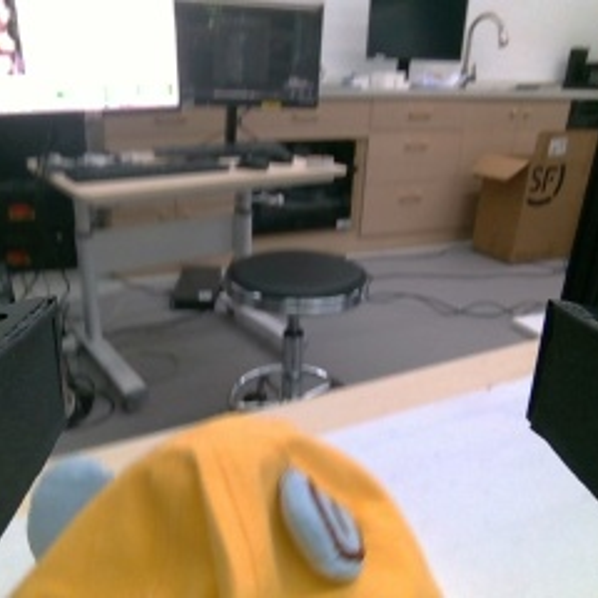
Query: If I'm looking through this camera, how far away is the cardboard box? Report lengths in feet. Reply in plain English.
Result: Seen from the camera, the cardboard box lies at a depth of 8.6 ft.
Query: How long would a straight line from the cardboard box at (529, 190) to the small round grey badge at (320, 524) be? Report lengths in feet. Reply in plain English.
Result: Taking depth into account, the cardboard box and the small round grey badge are 9.4 ft apart.
